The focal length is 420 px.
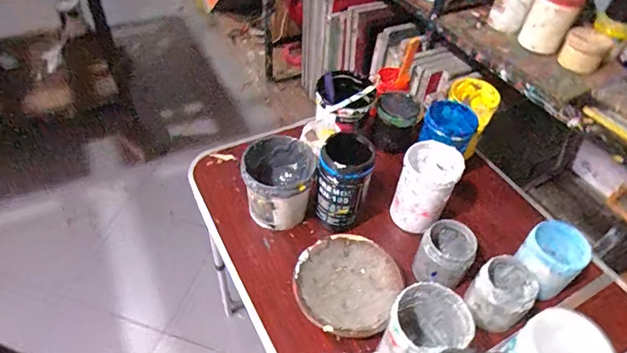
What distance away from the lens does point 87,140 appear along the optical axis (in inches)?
71.46

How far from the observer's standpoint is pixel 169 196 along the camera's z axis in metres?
1.622

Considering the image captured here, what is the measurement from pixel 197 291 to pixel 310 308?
958 millimetres

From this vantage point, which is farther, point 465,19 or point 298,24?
point 298,24

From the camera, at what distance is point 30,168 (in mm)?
1692

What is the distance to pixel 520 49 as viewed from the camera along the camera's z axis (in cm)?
103.3

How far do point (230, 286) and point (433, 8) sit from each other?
0.992 m

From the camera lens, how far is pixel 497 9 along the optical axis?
1085mm

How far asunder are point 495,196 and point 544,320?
0.386 m

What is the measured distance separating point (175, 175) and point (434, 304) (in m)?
1.276

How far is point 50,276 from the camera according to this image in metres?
1.727

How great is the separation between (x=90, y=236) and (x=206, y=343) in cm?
72.1

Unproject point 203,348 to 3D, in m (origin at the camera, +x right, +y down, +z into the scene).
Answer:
(-0.339, 0.528, 1.294)

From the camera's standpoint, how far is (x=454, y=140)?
72.9 centimetres

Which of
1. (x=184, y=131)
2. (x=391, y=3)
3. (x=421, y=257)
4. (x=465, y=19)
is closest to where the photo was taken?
(x=421, y=257)

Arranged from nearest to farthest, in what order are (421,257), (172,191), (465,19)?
(421,257) < (465,19) < (172,191)

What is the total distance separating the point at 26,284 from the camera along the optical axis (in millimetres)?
1693

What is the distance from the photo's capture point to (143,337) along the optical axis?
130.3 centimetres

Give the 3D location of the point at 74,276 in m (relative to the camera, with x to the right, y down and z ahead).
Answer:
(-0.976, 0.406, 1.719)

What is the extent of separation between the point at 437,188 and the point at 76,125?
163.0 centimetres

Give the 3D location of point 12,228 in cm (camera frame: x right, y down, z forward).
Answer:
(-119.2, 20.7, 166.9)

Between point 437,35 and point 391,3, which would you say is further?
point 391,3

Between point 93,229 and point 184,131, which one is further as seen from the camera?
point 184,131
